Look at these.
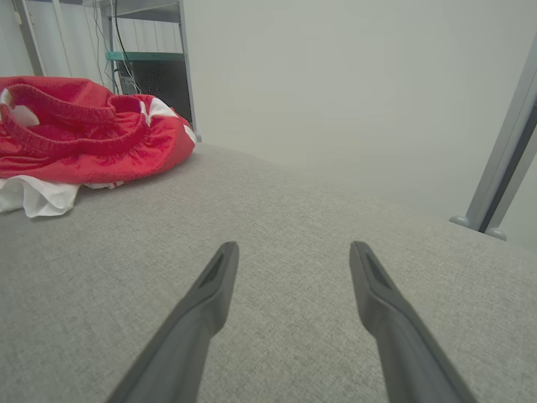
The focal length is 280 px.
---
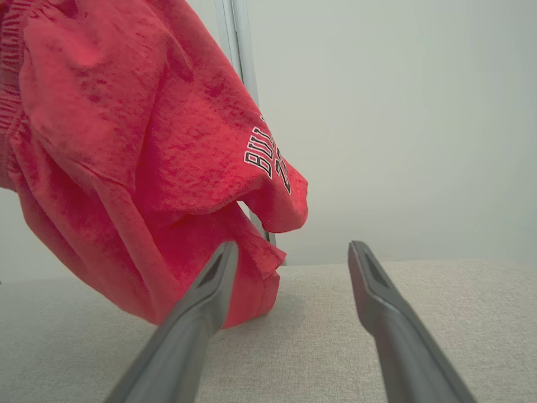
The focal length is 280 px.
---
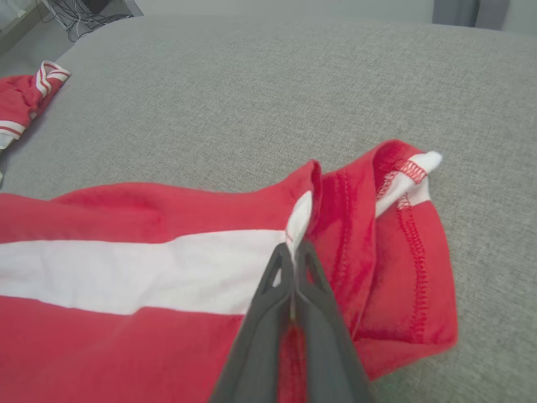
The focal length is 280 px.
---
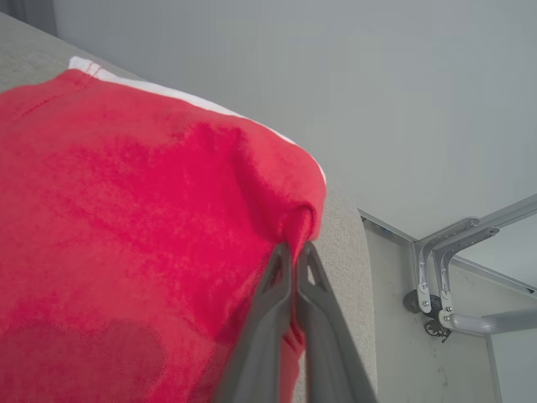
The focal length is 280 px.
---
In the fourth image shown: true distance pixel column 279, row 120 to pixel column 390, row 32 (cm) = 25.0
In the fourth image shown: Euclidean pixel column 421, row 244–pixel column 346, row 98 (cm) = 51.6
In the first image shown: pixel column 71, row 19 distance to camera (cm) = 237.9
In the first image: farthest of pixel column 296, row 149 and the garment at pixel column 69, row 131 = pixel column 296, row 149
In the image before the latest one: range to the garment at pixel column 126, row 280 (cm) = 15.5
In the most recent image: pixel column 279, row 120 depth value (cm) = 59.0
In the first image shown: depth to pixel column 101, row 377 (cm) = 13.1
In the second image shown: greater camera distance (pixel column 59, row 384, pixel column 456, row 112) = pixel column 456, row 112
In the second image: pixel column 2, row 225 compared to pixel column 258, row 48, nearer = pixel column 258, row 48
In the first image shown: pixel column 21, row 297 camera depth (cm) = 18.1
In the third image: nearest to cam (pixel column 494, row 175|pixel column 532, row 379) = pixel column 532, row 379
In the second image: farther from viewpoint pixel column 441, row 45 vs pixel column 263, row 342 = pixel column 441, row 45
